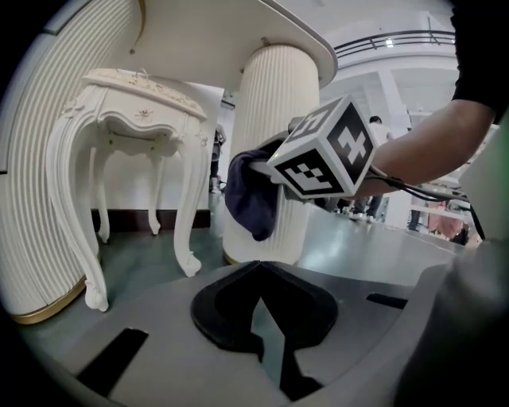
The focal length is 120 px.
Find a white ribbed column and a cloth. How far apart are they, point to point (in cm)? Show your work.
White ribbed column: pixel (281, 95), depth ≈ 22.8 cm
Cloth: pixel (251, 195), depth ≈ 23.1 cm
Difference in the image plane ≈ 25.2 cm
Depth difference = 23.1 − 22.8 = 0.3 cm
Straight-line distance = √(difference in the image plane² + depth difference²) = √(25.2² + 0.3²) = 25.2 cm
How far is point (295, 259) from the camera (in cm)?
33.7
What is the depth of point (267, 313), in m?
0.20
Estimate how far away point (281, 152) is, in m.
0.11
